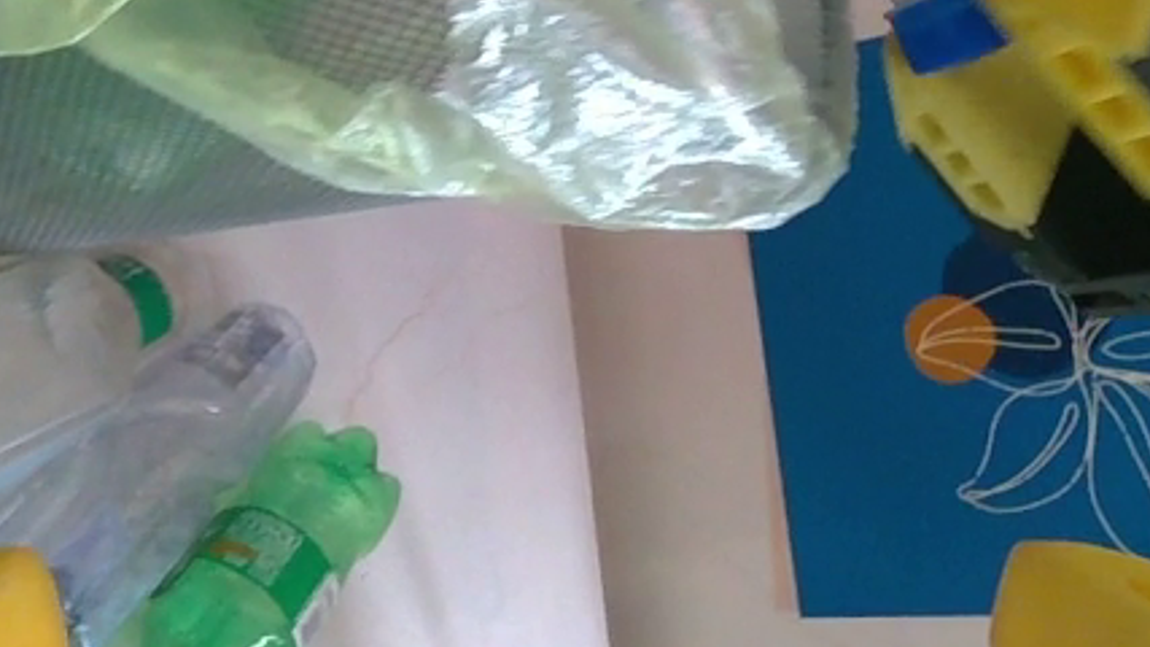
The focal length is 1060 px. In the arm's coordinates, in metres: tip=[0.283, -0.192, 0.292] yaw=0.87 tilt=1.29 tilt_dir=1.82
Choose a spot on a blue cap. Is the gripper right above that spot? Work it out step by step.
Blue cap: pixel (946, 31)
Spot straight below the gripper: left of the picture
Offset right in the picture ≈ 0.147 m
Offset up in the picture ≈ 0.139 m
Picture right, in the arm's axes = (cos(yaw), sin(yaw)) = (cos(0.87), sin(0.87)) = (0.645, 0.764)
Picture up, in the arm's axes = (-sin(yaw), cos(yaw)) = (-0.764, 0.645)
Move = offset right × picture right + offset up × picture up = 0.147 × (0.645, 0.764) + 0.139 × (-0.764, 0.645) = (-0.011, 0.202) m
Goal = tip + move = (0.283, -0.192) + (-0.011, 0.202) = (0.272, 0.010) m
Length of the move = √((-0.011)² + 0.202²) = 0.202 m
Lined up (within 0.02 m)? 0.202 ≥ 0.02, so no
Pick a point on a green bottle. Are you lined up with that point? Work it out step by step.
Green bottle: pixel (232, 618)
Spot straight below the gripper: left of the picture
Offset right in the picture ≈ 0.218 m
Offset up in the picture ≈ 0.023 m
Picture right, in the arm's axes = (cos(yaw), sin(yaw)) = (cos(0.87), sin(0.87)) = (0.645, 0.764)
Picture up, in the arm's axes = (-sin(yaw), cos(yaw)) = (-0.764, 0.645)
Move = offset right × picture right + offset up × picture up = 0.218 × (0.645, 0.764) + 0.023 × (-0.764, 0.645) = (0.123, 0.181) m
Goal = tip + move = (0.283, -0.192) + (0.123, 0.181) = (0.406, -0.011) m
Length of the move = √(0.123² + 0.181²) = 0.219 m
Lined up (within 0.02 m)? 0.219 ≥ 0.02, so no
